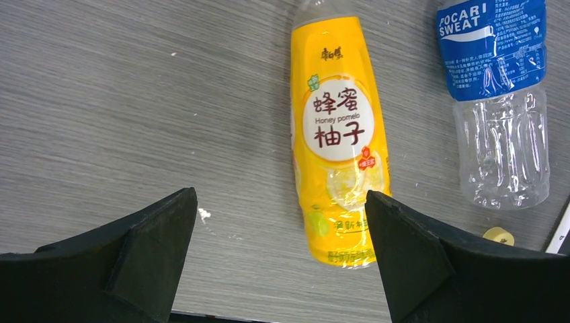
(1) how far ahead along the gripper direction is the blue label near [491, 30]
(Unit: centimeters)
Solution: 10.7
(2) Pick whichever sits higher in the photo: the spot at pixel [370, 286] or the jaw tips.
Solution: the jaw tips
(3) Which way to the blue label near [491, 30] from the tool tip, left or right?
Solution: right
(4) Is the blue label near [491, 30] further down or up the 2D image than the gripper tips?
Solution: up
